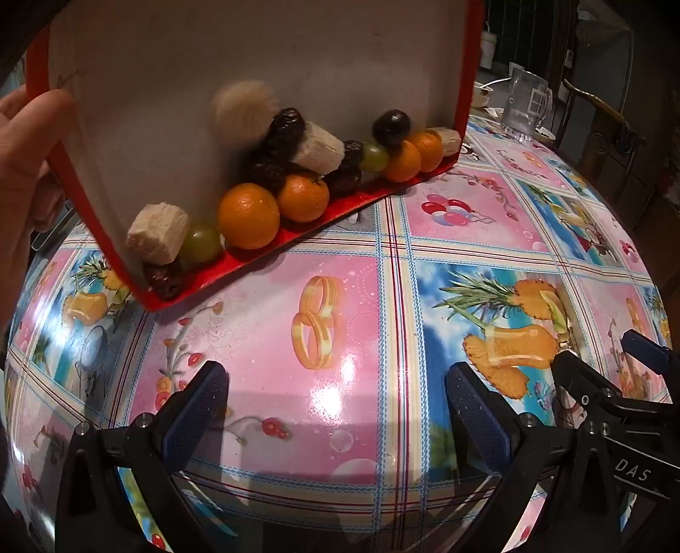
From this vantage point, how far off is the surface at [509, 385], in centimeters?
About 10.6 cm
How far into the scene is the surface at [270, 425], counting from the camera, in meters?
About 0.099 m
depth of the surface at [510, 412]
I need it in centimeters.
About 6.4 cm
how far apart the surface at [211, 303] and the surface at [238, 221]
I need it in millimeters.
About 49 mm
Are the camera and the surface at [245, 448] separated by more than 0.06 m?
Yes
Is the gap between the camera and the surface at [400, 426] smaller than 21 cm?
Yes
